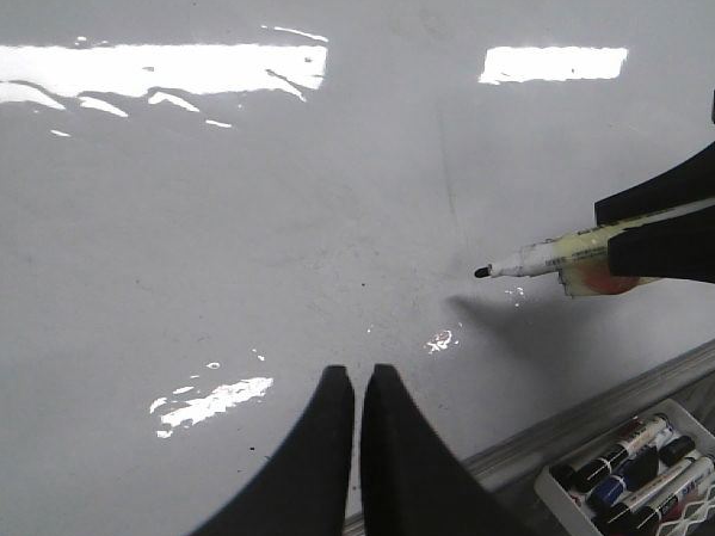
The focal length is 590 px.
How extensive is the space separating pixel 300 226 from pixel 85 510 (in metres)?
0.137

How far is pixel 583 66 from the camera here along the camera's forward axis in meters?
0.401

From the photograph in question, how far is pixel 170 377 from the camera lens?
23.1cm

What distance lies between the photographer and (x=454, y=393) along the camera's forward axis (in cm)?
30.0

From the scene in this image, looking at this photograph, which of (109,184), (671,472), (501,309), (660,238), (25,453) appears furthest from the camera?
(671,472)

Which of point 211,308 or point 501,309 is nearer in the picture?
point 211,308

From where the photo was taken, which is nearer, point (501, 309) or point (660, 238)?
point (660, 238)

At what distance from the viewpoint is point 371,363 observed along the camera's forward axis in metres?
0.278

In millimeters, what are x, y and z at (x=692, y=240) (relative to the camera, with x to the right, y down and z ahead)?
(142, -12, 250)

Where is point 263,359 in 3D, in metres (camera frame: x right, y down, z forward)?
(-0.040, 0.039, 0.251)

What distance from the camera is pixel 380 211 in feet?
0.966

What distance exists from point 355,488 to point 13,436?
0.504ft

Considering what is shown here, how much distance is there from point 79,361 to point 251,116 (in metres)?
0.125

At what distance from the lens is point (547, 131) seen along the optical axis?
0.371m

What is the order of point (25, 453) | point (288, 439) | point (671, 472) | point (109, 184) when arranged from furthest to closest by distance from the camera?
point (671, 472)
point (109, 184)
point (25, 453)
point (288, 439)

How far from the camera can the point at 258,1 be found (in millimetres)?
276

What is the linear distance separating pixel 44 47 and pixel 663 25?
449mm

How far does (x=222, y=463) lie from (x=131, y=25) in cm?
18.2

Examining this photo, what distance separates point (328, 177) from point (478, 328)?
11.4 centimetres

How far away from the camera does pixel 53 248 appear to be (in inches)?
8.55

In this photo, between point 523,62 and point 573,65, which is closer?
point 523,62

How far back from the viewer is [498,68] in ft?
1.171

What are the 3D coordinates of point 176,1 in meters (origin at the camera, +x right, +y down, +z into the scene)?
(-0.079, -0.116, 0.255)
